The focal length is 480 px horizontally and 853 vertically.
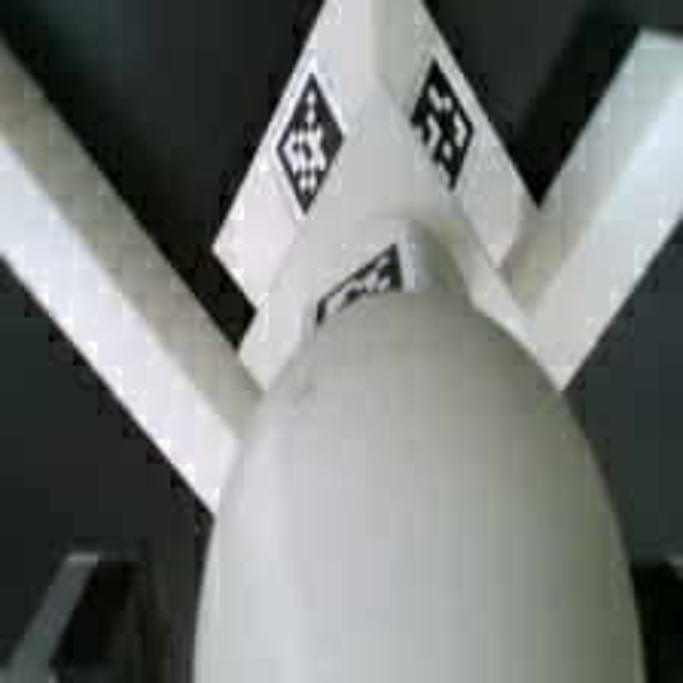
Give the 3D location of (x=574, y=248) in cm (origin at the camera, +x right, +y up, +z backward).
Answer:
(7.2, 1.5, -15.2)

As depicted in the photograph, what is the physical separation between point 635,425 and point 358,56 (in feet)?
0.478

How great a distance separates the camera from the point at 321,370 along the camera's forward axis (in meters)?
0.058

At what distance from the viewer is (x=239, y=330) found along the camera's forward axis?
194mm

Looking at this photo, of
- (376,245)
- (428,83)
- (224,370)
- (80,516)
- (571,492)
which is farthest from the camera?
(80,516)

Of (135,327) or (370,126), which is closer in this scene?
(370,126)

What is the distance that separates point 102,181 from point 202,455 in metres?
0.069

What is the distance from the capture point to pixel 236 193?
18.2 cm

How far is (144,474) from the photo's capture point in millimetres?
210

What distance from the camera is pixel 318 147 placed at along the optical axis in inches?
6.15

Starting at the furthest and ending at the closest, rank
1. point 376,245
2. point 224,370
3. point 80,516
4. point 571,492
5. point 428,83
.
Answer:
point 80,516, point 224,370, point 428,83, point 376,245, point 571,492

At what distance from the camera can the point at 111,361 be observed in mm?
162

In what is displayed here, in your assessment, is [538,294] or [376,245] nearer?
[376,245]

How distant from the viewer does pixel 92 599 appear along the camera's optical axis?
7.3 cm

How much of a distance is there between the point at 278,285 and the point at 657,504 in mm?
184

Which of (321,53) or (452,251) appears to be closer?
(452,251)

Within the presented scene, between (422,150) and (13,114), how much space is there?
0.135 metres

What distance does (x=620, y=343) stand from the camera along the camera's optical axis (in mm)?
194

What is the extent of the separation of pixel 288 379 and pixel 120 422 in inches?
6.66

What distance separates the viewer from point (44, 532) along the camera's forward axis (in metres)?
0.217

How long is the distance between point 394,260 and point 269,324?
3.9cm

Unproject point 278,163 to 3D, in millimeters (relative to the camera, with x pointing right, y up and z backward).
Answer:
(-23, 33, -163)

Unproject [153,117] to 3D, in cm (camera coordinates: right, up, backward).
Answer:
(-7.0, 4.5, -17.6)
